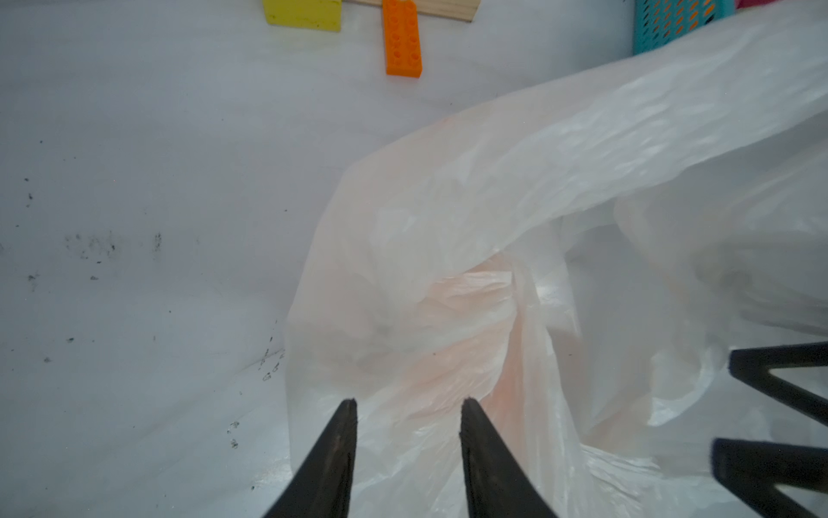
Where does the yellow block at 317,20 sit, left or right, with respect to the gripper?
left
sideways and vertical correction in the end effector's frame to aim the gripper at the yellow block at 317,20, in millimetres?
left by 74 millimetres and up by 141 millimetres
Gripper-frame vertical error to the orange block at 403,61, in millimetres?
up by 113 millimetres
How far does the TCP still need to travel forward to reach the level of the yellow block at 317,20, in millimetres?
238 millimetres
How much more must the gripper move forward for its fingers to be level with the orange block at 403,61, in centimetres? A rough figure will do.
24 centimetres
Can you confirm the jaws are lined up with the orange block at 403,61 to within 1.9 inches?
nope
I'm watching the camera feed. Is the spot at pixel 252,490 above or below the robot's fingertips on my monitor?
below
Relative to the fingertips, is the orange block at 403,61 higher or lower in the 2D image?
higher
